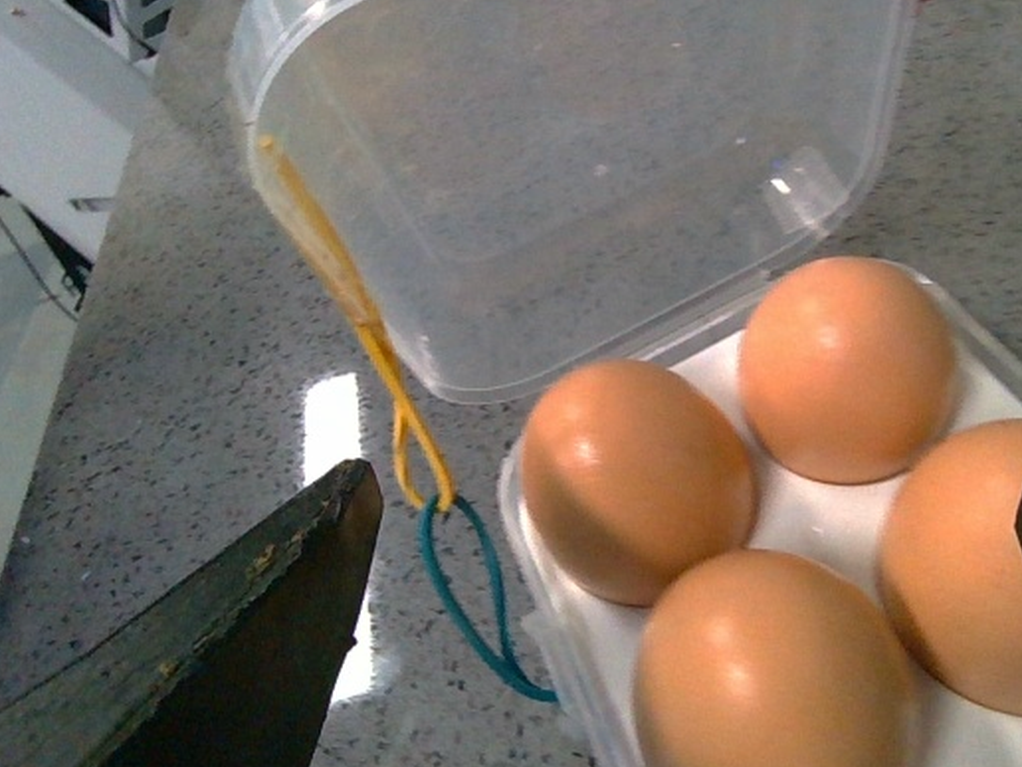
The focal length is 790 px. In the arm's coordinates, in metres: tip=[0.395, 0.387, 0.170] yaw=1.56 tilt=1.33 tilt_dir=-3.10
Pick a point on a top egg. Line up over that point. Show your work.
Top egg: pixel (848, 349)
Where the gripper would land: (711, 576)
Gap right in the picture ≈ 0.028 m
Gap up in the picture ≈ 0.040 m
Picture right, in the arm's axes = (cos(yaw), sin(yaw)) = (cos(1.56), sin(1.56)) = (0.011, 1.000)
Picture up, in the arm's axes = (-sin(yaw), cos(yaw)) = (-1.000, 0.011)
Move = gap right · picture right + gap up · picture up = 0.028 · (0.011, 1.000) + 0.040 · (-1.000, 0.011) = (-0.040, 0.028) m
Goal = tip + move = (0.395, 0.387) + (-0.040, 0.028) = (0.355, 0.415) m
Length of the move = √((-0.040)² + 0.028²) = 0.049 m
Lined up before the move (within 0.02 m)? 0.049 ≥ 0.02, so no
